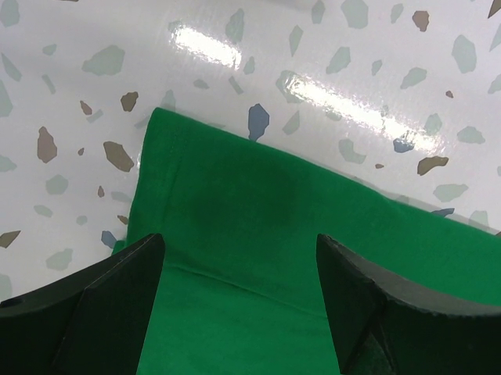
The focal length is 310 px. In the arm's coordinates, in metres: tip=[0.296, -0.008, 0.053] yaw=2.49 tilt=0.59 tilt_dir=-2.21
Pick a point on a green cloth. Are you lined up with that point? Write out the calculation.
Green cloth: pixel (239, 207)
Where the gripper would land: (242, 213)
Error right in the picture ≈ -0.002 m
Error up in the picture ≈ 0.004 m
Picture right, in the arm's axes = (cos(yaw), sin(yaw)) = (cos(2.49), sin(2.49)) = (-0.795, 0.606)
Picture up, in the arm's axes = (-sin(yaw), cos(yaw)) = (-0.606, -0.795)
Move = error right * picture right + error up * picture up = -0.002 * (-0.795, 0.606) + 0.004 * (-0.606, -0.795) = (-0.001, -0.004) m
New position = tip + move = (0.296, -0.008) + (-0.001, -0.004) = (0.295, -0.012) m
Length of the move = sqrt((-0.001)^2 + (-0.004)^2) = 0.004 m
Lined up (within 0.02 m)? 0.004 < 0.02, so yes
